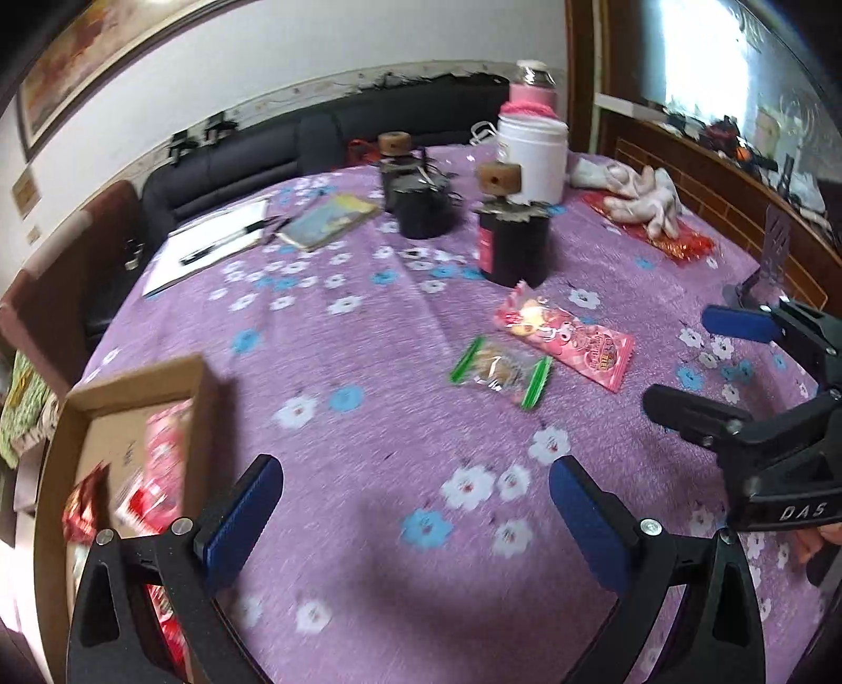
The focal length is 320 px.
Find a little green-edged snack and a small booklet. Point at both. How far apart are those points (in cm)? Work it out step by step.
Little green-edged snack: pixel (519, 373), depth ≈ 18.1 cm
Small booklet: pixel (326, 222), depth ≈ 34.3 cm
Gap in the image plane ≈ 23.8 cm
Depth gap = 34.3 - 18.1 = 16.2 cm
Total distance = sqrt(gap in the image plane^2 + depth gap^2) = sqrt(23.8^2 + 16.2^2) = 28.8 cm
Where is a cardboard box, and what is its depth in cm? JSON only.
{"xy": [144, 390], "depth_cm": 18.8}
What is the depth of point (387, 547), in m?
0.139
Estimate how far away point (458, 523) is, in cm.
14.4
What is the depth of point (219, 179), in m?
0.986
